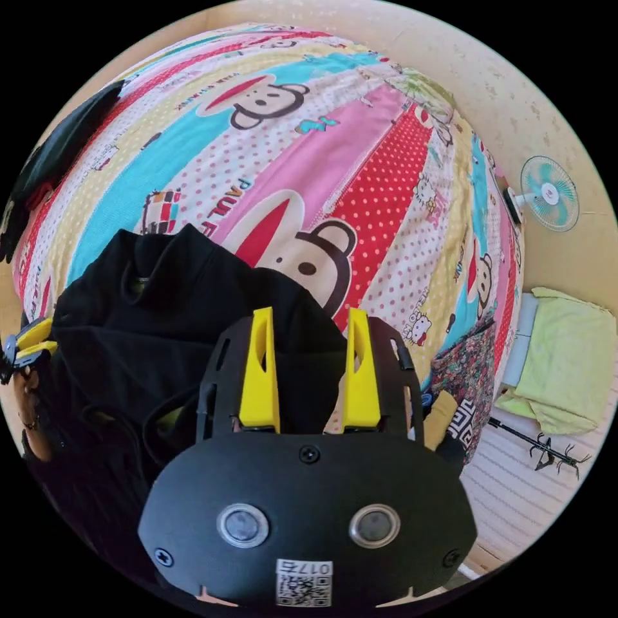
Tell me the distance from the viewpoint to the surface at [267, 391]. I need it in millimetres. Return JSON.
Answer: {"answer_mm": 68}
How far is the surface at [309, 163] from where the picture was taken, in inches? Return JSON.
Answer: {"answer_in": 9.2}
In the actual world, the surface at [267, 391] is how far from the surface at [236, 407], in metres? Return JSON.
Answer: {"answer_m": 0.014}
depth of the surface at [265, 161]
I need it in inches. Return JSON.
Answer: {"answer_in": 8.6}
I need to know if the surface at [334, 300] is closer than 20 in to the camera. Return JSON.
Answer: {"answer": true}
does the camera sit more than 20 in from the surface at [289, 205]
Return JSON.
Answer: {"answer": false}
